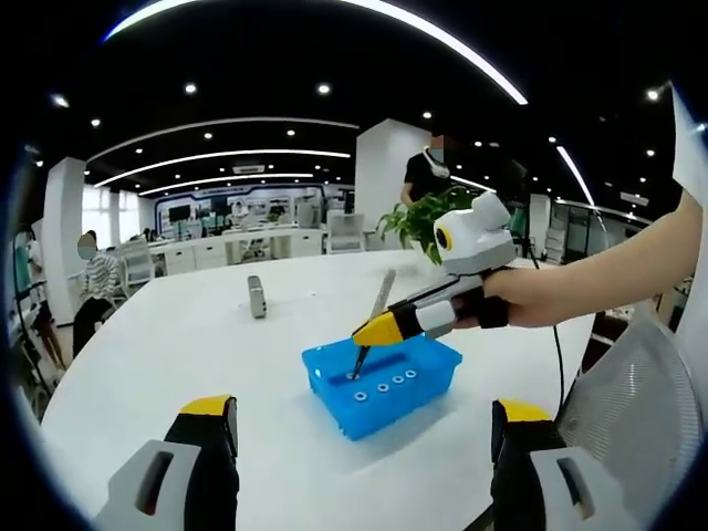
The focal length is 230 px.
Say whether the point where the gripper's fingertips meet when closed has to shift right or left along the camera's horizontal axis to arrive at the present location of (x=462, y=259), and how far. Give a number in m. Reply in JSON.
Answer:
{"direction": "right", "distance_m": 0.086}

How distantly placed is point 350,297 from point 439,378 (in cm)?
39.6

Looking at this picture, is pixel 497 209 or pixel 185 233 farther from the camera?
pixel 185 233

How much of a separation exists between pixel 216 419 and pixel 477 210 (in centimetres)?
24.0

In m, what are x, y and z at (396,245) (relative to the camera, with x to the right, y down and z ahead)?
(0.338, -0.506, 2.701)

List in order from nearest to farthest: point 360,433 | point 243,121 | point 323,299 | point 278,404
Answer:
point 360,433 < point 278,404 < point 323,299 < point 243,121

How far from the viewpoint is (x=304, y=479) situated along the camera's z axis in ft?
0.504

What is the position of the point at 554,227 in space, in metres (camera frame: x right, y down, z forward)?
(4.421, -1.442, 4.095)

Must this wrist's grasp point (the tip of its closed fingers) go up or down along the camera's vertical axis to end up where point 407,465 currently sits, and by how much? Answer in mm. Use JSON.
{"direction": "down", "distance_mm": 110}

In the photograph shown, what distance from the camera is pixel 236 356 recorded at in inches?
12.90

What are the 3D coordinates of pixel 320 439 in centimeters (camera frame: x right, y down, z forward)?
(-4.9, 15.7, 20.2)

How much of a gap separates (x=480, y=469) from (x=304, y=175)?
18.124 feet

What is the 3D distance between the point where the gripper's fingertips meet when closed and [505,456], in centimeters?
7.5

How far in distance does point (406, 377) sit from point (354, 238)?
8.956 feet

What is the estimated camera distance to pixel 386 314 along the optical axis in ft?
0.702

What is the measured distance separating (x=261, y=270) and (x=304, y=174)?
15.197 ft

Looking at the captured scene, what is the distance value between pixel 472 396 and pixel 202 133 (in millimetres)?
4682

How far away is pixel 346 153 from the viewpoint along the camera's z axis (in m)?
4.356

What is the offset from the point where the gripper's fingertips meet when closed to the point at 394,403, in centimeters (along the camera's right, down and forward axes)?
(2.3, 5.7, 9.9)

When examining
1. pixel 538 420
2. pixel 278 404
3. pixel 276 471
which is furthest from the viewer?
pixel 278 404

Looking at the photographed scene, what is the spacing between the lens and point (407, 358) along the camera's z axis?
0.344 metres

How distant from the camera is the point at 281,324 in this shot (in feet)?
1.474

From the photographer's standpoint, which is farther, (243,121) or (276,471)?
(243,121)

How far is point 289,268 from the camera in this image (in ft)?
2.962

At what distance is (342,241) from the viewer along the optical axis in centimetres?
287.0

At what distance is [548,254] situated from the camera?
4321 mm
